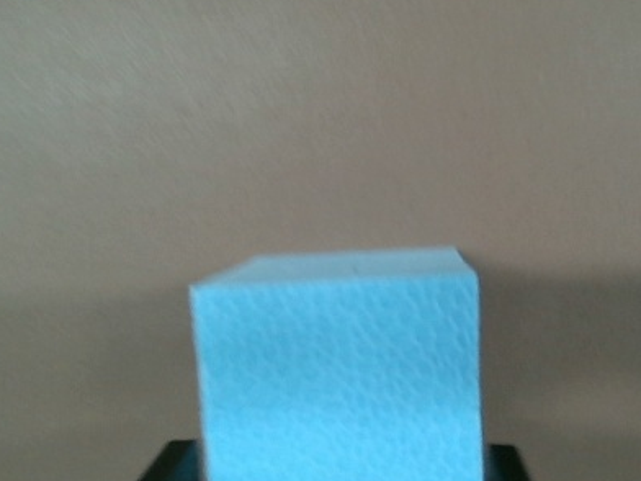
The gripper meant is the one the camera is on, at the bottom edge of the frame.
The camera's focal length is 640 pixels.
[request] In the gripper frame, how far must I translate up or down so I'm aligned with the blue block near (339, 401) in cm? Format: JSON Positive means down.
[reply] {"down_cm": -3}
